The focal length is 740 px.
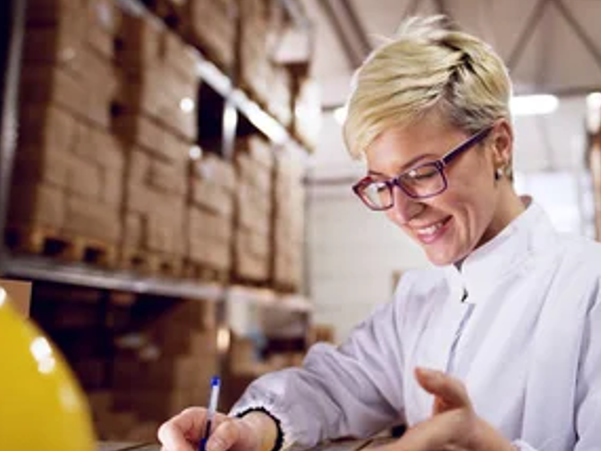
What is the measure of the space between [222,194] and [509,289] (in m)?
4.32

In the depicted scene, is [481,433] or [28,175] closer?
[481,433]

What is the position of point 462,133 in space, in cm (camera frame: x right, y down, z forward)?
(35, -20, 154)

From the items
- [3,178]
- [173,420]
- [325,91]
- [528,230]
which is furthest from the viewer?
[325,91]

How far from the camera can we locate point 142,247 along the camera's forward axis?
15.3 ft

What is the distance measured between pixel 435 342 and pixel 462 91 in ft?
1.87

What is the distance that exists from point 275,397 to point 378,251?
14.5m

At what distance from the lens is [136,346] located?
18.8 ft

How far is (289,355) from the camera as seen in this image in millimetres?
8232

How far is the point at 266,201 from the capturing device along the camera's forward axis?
689 cm

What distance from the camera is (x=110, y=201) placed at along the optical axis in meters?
4.28

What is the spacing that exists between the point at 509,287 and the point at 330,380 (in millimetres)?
524

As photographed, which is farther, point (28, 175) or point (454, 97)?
point (28, 175)

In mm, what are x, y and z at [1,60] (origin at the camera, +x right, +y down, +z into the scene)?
(-1397, -789, 3687)

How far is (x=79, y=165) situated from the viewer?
3.98 meters

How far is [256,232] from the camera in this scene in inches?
258

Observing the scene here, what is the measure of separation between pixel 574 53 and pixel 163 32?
7.85 meters

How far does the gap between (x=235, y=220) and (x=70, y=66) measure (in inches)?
95.1

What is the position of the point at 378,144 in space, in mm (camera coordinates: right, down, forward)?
(171, -177, 1594)

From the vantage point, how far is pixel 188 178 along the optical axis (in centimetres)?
525

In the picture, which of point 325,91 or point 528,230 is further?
point 325,91

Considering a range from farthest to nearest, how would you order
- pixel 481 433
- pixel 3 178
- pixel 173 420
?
pixel 3 178 → pixel 173 420 → pixel 481 433

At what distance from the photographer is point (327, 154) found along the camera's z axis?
1540 cm
